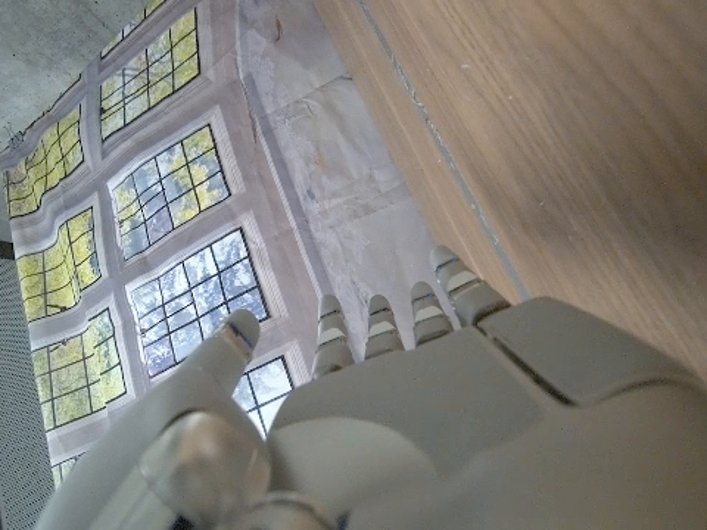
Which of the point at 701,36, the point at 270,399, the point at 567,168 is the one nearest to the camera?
the point at 701,36

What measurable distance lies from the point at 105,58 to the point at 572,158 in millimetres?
1072

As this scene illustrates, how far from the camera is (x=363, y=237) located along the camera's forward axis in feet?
1.83

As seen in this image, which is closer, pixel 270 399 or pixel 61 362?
pixel 270 399

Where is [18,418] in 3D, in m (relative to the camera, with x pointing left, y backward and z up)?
(1.153, -1.053, -0.486)

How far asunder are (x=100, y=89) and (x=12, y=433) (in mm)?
1081

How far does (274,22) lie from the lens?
66.6cm

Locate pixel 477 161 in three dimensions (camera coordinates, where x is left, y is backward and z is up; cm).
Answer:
(-8.7, -23.7, 6.7)

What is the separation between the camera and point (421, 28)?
228 millimetres

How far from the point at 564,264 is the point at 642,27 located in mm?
118

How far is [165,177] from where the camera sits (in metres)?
0.66

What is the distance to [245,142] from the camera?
2.068ft

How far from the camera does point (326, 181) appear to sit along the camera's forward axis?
589 mm

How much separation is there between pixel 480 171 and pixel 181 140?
0.64 m

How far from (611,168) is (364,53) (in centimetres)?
37.8

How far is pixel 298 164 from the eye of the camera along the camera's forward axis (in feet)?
1.98

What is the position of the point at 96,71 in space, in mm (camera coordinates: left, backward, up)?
(651, -805, 450)

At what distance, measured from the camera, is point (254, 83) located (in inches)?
25.67

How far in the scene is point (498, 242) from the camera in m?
0.27

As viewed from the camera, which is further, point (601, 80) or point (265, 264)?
point (265, 264)

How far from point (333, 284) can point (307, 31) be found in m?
0.47

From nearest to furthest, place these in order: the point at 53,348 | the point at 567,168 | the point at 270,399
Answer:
the point at 567,168, the point at 270,399, the point at 53,348

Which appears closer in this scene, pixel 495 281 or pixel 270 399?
pixel 495 281
